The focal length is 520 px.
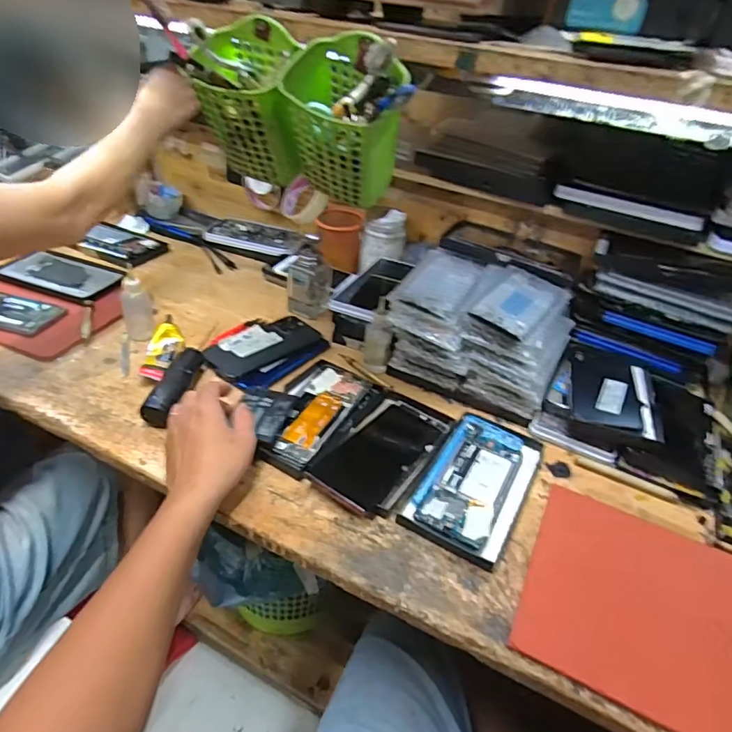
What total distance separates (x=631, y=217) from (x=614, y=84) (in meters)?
0.309

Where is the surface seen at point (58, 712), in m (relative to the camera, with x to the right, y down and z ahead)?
(-0.185, 0.209, 0.312)

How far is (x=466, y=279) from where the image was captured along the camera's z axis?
674 mm

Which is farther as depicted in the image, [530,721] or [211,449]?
[530,721]

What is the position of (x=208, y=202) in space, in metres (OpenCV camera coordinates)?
(-0.309, -0.321, 1.020)

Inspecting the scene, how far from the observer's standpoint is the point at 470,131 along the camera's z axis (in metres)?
0.815

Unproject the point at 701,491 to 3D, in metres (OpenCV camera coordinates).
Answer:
(0.362, 0.135, 0.559)

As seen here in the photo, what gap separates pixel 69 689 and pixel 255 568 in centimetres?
43.0

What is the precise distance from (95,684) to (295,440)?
0.930 ft

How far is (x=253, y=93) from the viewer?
448mm

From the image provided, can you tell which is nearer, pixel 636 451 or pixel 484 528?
pixel 484 528

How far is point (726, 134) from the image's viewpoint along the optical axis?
1.345 ft

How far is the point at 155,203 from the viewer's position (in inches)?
38.41

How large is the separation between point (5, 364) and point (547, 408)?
2.177ft

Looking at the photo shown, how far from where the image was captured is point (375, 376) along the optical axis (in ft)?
2.235

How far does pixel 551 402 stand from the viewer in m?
0.635

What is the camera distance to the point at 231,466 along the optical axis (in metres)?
0.484

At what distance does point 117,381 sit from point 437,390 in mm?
395

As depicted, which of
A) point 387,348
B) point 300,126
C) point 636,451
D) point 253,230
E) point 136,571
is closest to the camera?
point 136,571

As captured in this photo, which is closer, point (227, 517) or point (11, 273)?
point (227, 517)

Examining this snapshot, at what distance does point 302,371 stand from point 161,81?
43.9 centimetres

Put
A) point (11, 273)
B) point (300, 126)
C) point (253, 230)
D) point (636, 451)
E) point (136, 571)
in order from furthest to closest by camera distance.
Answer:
point (253, 230)
point (11, 273)
point (636, 451)
point (300, 126)
point (136, 571)

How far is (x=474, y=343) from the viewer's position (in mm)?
612
